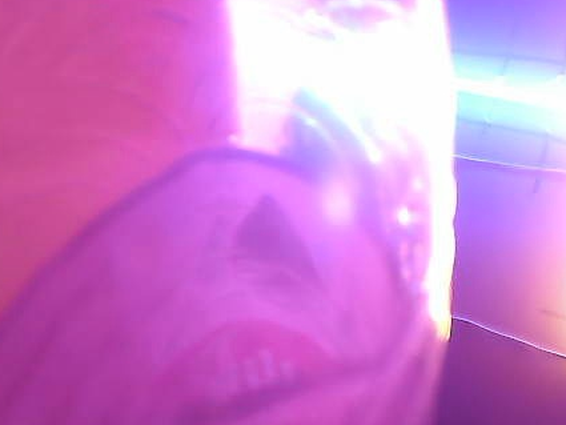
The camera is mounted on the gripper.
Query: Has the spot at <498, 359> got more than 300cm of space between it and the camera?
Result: no
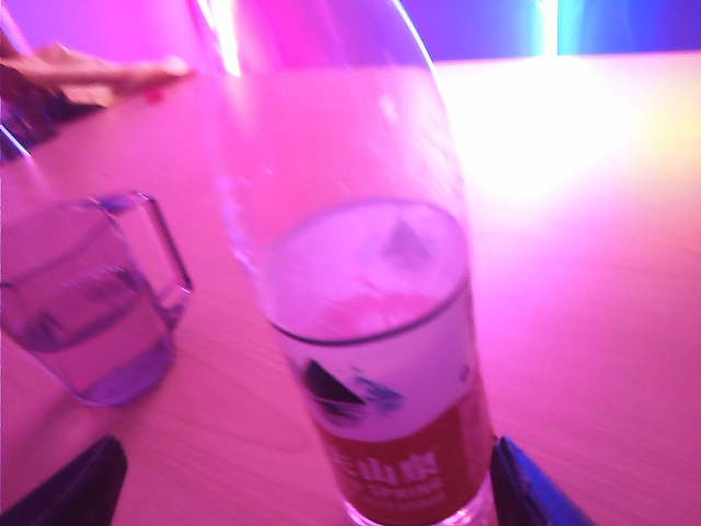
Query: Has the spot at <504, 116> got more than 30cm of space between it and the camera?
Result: yes
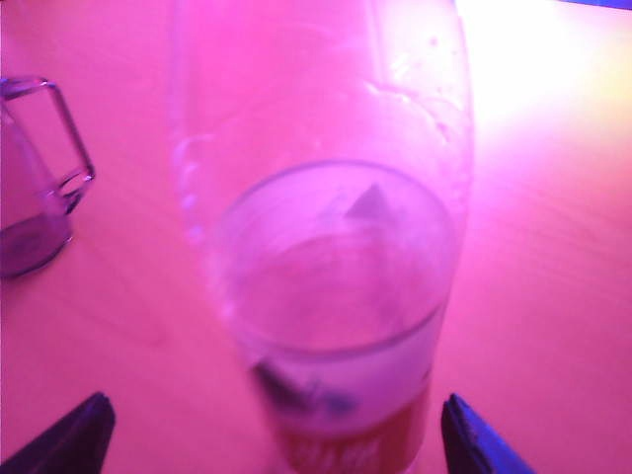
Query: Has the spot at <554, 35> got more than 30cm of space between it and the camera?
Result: yes
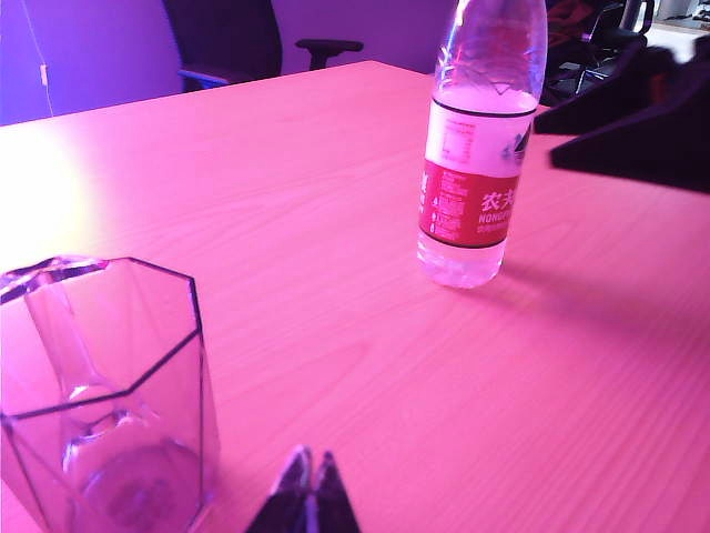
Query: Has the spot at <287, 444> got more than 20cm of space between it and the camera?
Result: yes
